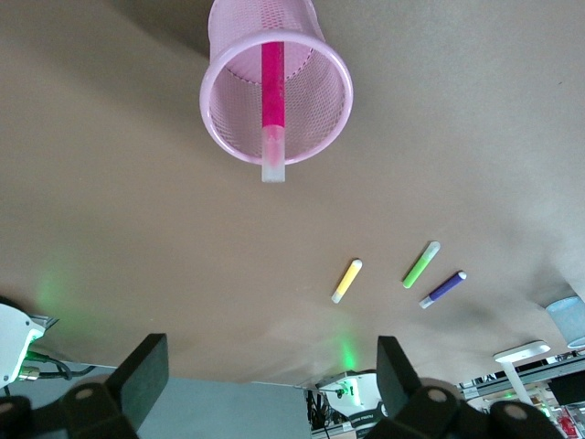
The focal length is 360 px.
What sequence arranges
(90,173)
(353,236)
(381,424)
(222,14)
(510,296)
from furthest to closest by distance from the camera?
(510,296) > (353,236) > (90,173) > (222,14) > (381,424)

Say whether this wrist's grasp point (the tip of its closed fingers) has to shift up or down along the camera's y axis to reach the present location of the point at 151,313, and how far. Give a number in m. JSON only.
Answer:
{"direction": "down", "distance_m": 0.091}

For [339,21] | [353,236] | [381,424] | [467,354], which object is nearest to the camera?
[381,424]

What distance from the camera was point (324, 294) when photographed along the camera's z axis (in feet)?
2.108

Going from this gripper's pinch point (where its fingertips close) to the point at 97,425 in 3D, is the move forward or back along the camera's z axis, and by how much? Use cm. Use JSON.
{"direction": "back", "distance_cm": 7.9}

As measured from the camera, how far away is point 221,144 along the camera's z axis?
0.735 feet

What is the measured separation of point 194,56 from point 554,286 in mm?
879

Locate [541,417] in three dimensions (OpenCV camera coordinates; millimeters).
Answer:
(66, 52, 94)

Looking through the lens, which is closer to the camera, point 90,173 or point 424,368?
point 90,173

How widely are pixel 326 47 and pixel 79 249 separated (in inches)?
15.86

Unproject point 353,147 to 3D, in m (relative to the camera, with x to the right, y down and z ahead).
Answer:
(0.061, -0.079, 0.370)

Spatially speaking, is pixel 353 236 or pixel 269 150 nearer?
pixel 269 150

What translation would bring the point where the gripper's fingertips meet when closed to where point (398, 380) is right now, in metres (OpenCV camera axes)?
(0.045, -0.010, -0.047)

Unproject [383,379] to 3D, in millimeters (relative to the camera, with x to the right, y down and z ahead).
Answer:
(35, 61, 139)

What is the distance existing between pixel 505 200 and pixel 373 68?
0.308 metres

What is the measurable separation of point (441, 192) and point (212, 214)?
0.288 metres

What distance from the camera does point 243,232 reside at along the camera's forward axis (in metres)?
0.460

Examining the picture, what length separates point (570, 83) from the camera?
0.343m

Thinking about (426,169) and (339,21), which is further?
(426,169)

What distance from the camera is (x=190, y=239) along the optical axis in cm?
45.4

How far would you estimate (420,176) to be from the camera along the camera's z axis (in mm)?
421

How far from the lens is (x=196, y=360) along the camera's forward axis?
827 millimetres

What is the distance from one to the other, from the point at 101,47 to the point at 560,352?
5.687 ft

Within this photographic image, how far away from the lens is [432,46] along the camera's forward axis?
292 mm

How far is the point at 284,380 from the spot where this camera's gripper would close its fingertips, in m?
1.007

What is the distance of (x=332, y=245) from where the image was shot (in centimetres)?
51.4

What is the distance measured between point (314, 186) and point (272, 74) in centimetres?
19.6
